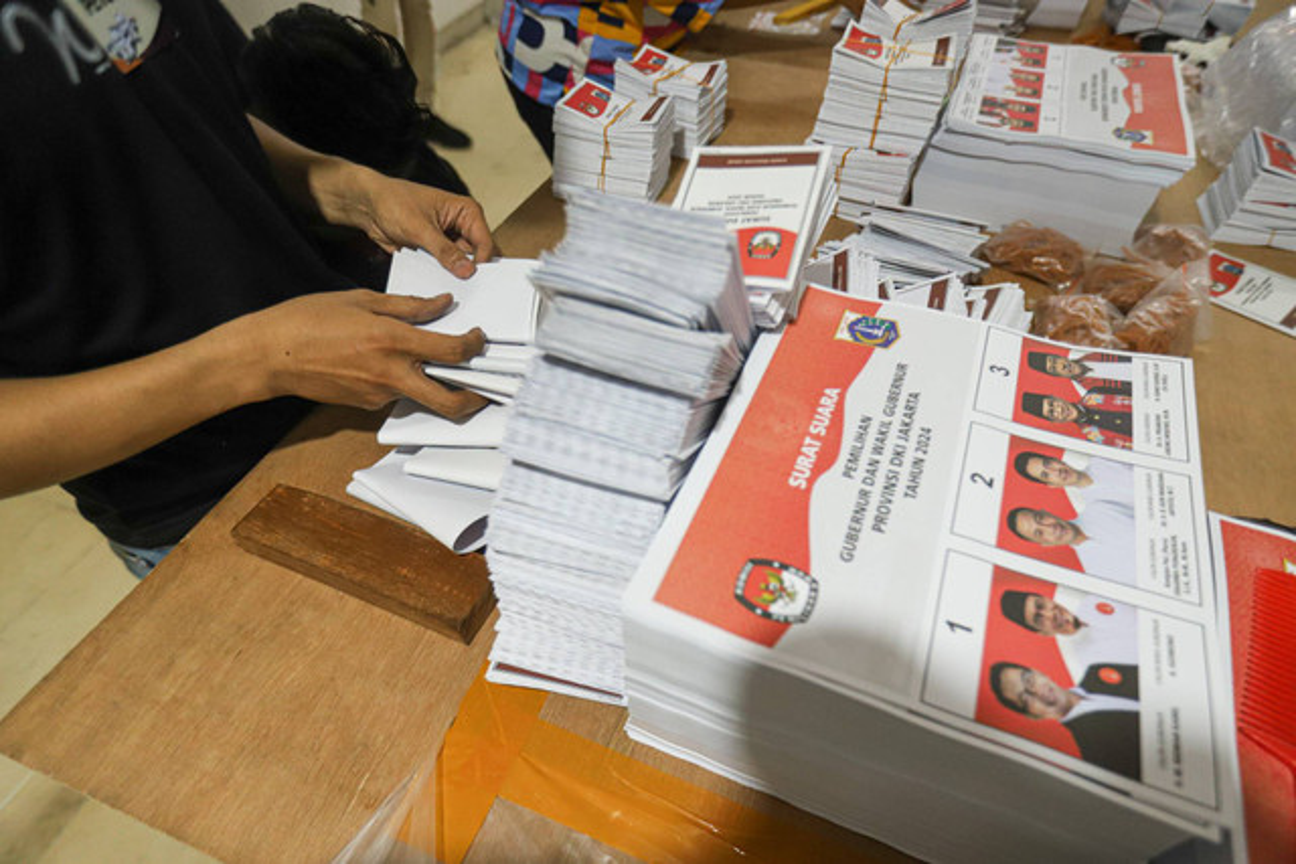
need width of the ballot cover sheet at (964, 541)
Tell me briefly.
Answer: About 213 mm, judging by the image.
Please estimate the real-world length of the wooden plank at (369, 559), taking its longest visible dimension. Tell me briefly.
Answer: Maybe 189 mm.
Given the wooden plank at (369, 559) and the ballot cover sheet at (964, 541), return the one farther from the camera. Tell me briefly.
Answer: The wooden plank, I'd say.
How much is the distance from the wooden plank at (369, 559) to the ballot cover sheet at (964, 541)? Tell me briefly.
Answer: About 404 mm, straight-line.
